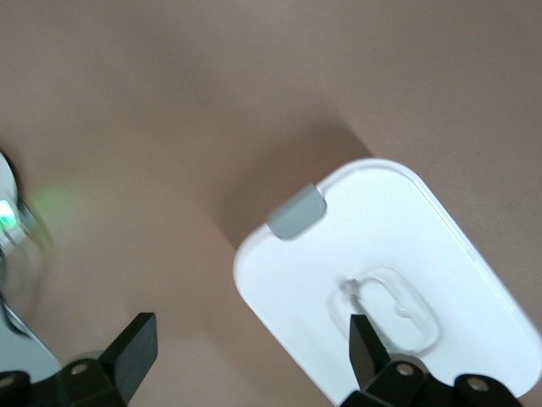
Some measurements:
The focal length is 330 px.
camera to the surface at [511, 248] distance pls Around 18.3 in.
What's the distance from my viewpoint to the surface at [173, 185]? 20.5 in or so.
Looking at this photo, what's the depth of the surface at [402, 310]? Somewhere near 14.0 in.
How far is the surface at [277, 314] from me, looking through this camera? Close to 14.7 in.
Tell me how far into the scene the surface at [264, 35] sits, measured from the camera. About 17.5 in.
